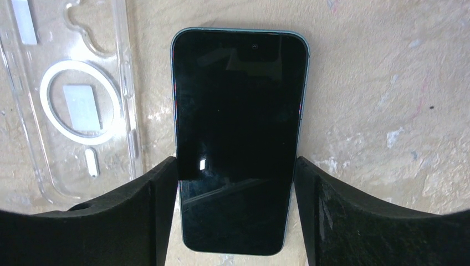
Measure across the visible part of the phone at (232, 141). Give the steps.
Physical span ≈ 6.9 cm
Opposite edges: (175, 139), (296, 144)
Span in the image = sqrt((296 - 175)^2 + (144 - 139)^2) = 121 px
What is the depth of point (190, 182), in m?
0.147
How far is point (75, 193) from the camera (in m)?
0.179
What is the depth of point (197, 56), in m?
0.121
